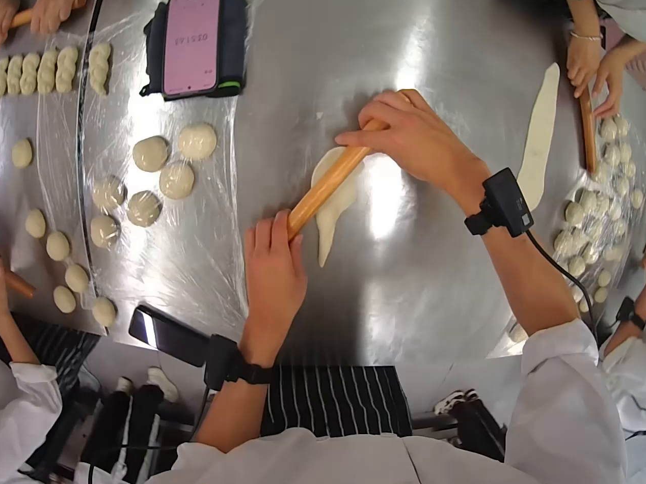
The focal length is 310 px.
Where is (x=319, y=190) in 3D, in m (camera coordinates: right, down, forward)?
(-0.005, -0.069, 0.412)

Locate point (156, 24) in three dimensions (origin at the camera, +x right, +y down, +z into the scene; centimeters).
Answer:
(-22.6, -29.3, 29.8)

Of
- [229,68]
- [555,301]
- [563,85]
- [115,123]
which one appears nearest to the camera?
[555,301]

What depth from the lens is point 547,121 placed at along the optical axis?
434mm

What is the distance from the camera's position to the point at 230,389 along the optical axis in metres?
0.366

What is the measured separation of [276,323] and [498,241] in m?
0.294

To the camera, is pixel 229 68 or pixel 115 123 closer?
pixel 229 68

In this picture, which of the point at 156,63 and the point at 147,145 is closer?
the point at 156,63

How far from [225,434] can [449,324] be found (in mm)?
479

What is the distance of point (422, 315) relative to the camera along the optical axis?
22.97 inches

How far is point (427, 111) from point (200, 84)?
0.287 meters

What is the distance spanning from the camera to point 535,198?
0.490m

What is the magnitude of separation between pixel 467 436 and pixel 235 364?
77.77 inches

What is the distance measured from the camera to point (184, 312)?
1.640ft

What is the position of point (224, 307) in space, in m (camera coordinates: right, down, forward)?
(-0.169, 0.112, 0.509)

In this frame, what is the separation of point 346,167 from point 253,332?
0.247m

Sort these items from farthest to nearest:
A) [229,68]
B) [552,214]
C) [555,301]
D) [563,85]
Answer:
[552,214] → [563,85] → [229,68] → [555,301]

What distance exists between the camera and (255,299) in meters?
0.398

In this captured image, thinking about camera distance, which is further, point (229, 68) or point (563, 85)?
point (563, 85)

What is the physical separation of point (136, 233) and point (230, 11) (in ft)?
1.153

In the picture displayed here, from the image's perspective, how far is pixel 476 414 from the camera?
1.703m

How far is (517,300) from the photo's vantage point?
327 mm

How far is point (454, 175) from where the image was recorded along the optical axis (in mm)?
345
